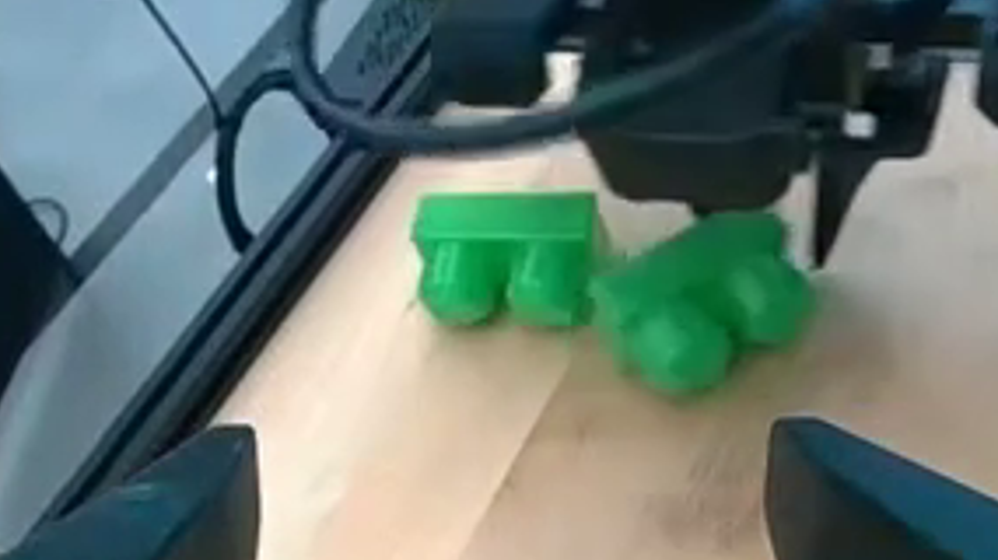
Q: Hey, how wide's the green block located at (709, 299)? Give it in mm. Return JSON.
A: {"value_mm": 60}
